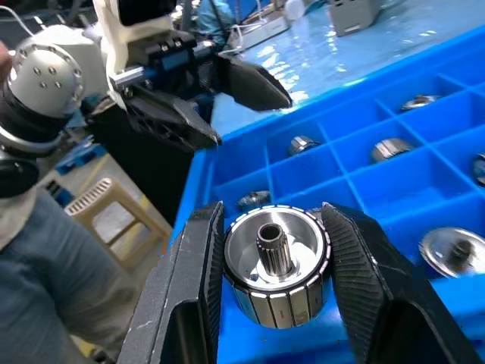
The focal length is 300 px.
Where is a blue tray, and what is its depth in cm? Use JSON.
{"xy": [420, 191], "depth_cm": 20.3}
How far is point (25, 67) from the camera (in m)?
0.228
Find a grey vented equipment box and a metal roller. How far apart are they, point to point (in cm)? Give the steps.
Grey vented equipment box: pixel (352, 15), depth ~ 57.9 cm
Metal roller: pixel (276, 248), depth ~ 8.1 cm
Gap in the image plane ~ 40.7 cm
Depth gap = 57.9 - 8.1 = 49.8 cm
Total distance = sqrt(gap in the image plane**2 + depth gap**2) = sqrt(40.7**2 + 49.8**2) = 64.3 cm
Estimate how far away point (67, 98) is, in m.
0.247
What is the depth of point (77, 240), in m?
0.603
